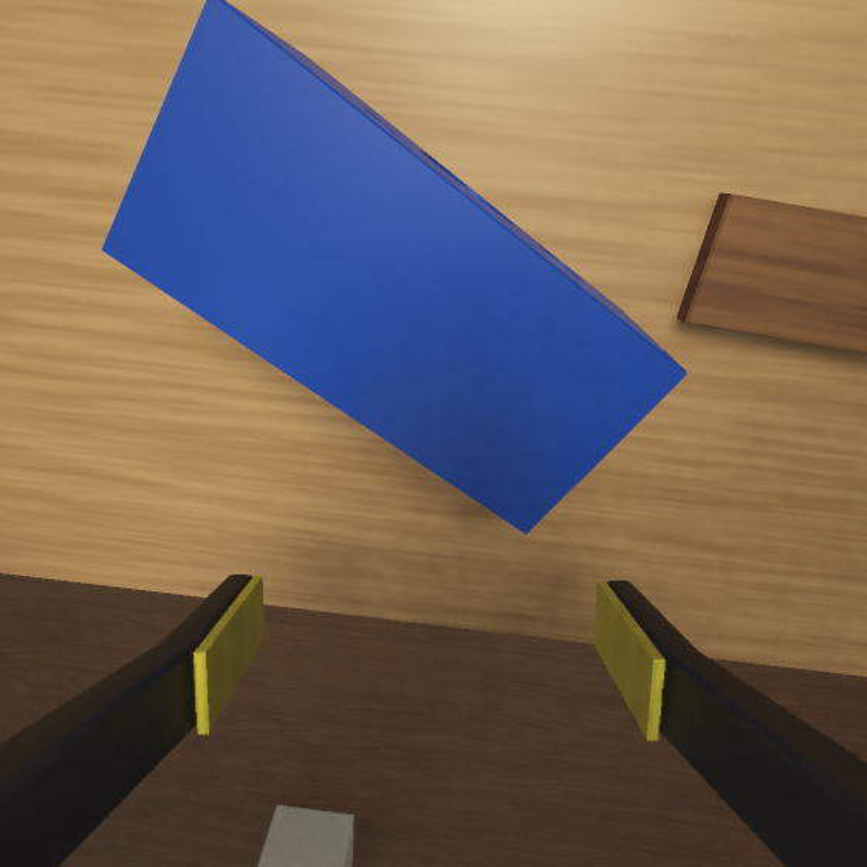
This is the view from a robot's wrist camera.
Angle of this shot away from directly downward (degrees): 25
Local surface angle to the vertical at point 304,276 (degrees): 90
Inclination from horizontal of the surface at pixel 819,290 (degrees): 0
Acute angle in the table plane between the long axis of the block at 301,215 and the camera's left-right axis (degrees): 36
